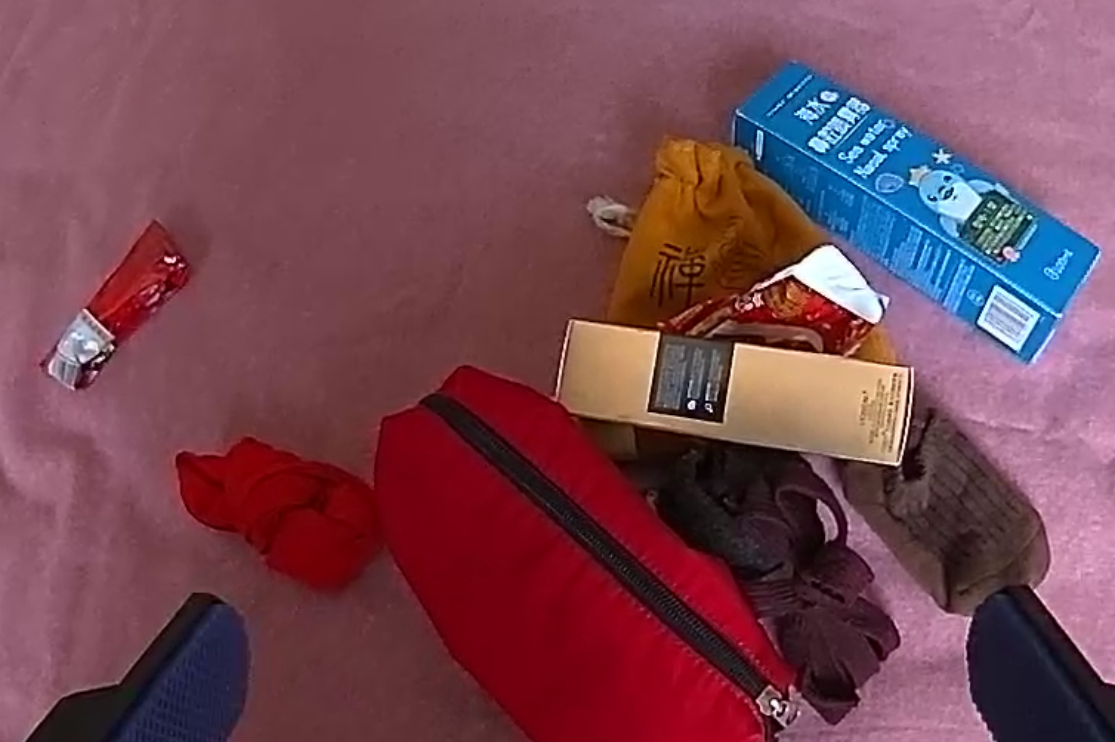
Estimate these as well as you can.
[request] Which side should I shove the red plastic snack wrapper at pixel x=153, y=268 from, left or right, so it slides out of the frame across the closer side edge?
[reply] Right
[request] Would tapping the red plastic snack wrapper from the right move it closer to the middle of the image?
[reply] No
